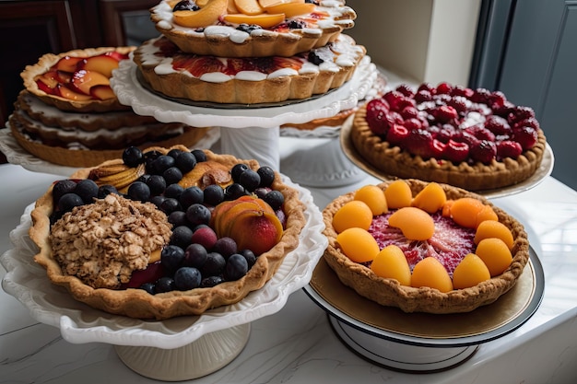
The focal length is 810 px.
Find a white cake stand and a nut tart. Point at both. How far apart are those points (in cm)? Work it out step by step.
White cake stand: pixel (241, 119), depth ≈ 89.7 cm
Nut tart: pixel (158, 239), depth ≈ 75.7 cm
Gap across the image ≈ 14.4 cm
Depth gap = 89.7 − 75.7 = 14.0 cm
Distance = √(gap across the image² + depth gap²) = √(14.4² + 14.0²) = 20.1 cm
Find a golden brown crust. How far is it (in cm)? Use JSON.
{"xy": [175, 297], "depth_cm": 70.8}
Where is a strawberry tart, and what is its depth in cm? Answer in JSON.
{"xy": [246, 73], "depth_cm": 91.3}
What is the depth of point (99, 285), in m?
0.731
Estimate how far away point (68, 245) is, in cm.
75.2
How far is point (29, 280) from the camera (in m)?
0.753
